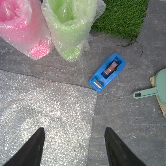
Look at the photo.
Estimate the camera's range to the whole tape dispenser @ column 107, row 72. Measure in metres. Round it. Digits only.
Answer:
0.27
How far laterally do the gripper fingers have to travel to be aligned with the whole tape dispenser @ column 107, row 72 (metres)? Round it. Digits only. Use signs: + is right.
Answer:
0.10
